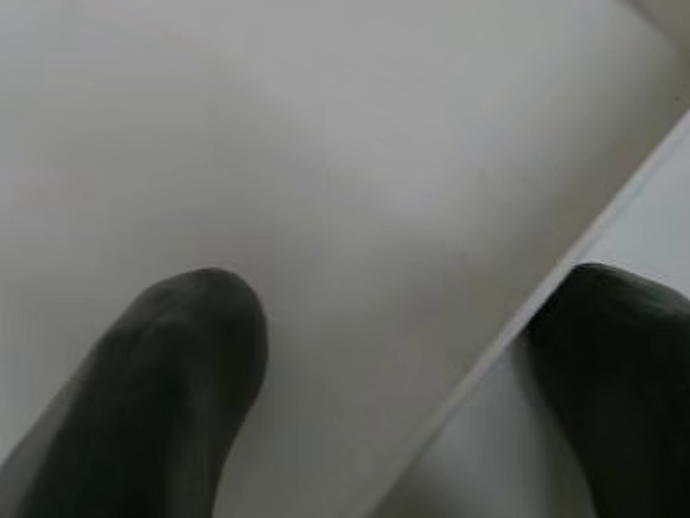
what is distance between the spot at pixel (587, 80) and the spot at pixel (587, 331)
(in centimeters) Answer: Around 6.2 cm.
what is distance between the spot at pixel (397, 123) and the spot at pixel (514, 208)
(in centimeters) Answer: Around 2.7 cm.
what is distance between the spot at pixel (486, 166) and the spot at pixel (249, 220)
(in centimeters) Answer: Around 4.1 cm.
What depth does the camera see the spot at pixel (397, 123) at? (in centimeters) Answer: Around 13.4 cm.
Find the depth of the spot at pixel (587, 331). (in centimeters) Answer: Around 8.5 cm.
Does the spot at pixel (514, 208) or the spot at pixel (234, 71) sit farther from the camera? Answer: The spot at pixel (234, 71).
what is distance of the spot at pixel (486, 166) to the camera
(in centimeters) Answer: Around 12.6 cm.
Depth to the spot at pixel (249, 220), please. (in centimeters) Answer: Around 12.7 cm.
